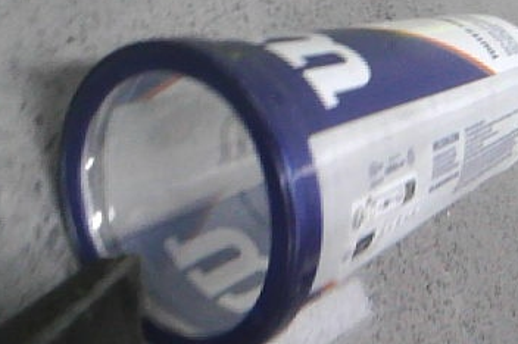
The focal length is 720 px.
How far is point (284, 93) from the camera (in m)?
0.17
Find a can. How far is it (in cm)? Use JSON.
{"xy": [240, 116], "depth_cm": 15.9}
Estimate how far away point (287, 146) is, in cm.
15.8
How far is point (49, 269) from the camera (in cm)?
18.6
